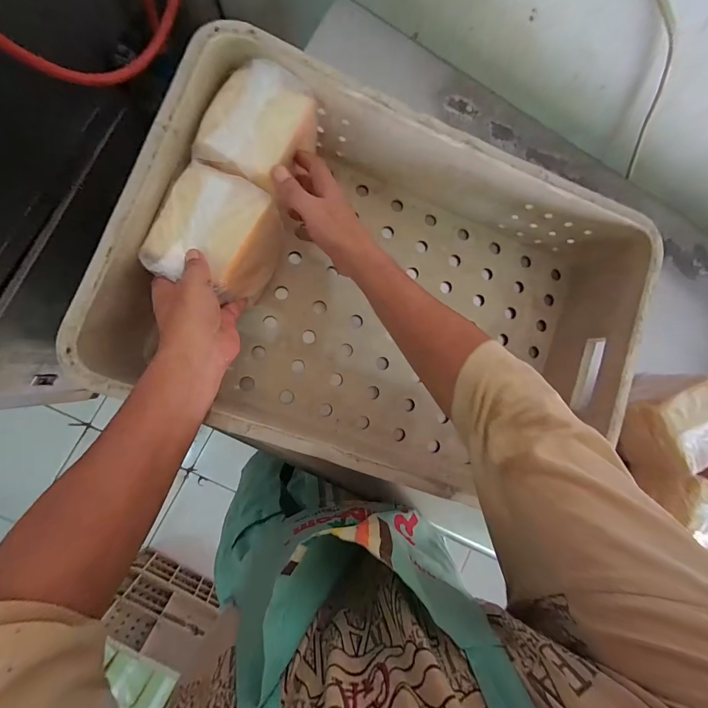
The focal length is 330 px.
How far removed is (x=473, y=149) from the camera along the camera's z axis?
396mm

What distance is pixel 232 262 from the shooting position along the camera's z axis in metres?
0.36

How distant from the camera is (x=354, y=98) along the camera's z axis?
15.09 inches

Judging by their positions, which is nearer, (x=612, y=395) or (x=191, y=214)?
(x=191, y=214)

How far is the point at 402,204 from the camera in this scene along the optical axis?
521 millimetres

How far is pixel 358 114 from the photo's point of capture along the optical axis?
406 millimetres

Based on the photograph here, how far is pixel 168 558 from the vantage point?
1244mm

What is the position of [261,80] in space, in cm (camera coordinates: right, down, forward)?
(-10.3, -30.6, 37.0)

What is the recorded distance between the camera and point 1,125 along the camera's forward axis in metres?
0.53

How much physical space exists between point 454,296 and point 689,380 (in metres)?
0.36

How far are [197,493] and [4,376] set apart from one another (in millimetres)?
796

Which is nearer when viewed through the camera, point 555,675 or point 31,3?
point 555,675

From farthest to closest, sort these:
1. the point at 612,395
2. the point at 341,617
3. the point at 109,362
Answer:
the point at 612,395 > the point at 109,362 > the point at 341,617

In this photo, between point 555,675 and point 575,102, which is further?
point 575,102

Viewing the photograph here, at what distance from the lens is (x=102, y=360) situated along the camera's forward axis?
33.9 cm

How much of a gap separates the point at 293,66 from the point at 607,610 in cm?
53.4

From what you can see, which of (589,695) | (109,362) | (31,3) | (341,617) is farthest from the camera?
(31,3)

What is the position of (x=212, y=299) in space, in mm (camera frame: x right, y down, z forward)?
(-132, -51, 308)

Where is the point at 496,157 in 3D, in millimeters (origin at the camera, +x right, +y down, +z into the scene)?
(171, -236, 400)

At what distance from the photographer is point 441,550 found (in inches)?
16.64

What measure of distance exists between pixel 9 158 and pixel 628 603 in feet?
3.08

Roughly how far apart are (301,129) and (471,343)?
1.039ft

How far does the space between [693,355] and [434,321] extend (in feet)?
2.07
